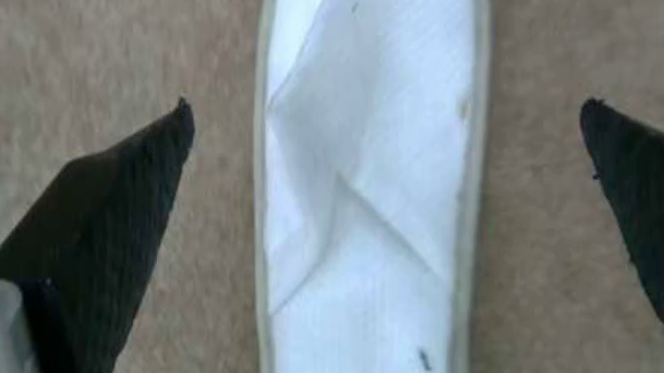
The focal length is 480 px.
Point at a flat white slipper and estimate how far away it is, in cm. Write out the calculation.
Position in the image: (370, 164)
Edges: (254, 135), (484, 145)
Size in pixels = sqrt((484 - 254)**2 + (145 - 135)**2) = 230 px
Physical size ~ 9.6 cm
Distance from the camera = focal length * physical size / size in pixels = 480 * 9.6 / 230 = 20.0 cm
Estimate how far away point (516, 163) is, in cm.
20.5
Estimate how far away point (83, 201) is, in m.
0.082
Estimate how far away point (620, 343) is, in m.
0.183
